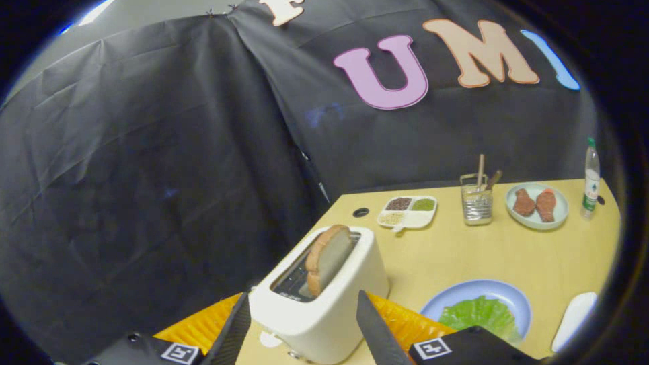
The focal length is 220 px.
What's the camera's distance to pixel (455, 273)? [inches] 13.8 in
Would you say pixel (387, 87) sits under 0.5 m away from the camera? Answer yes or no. No
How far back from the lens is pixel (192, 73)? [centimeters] 63.3 cm
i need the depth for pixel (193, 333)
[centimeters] 6.3 cm
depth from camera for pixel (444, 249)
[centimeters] 43.3 cm
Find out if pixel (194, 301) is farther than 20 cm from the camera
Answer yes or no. Yes
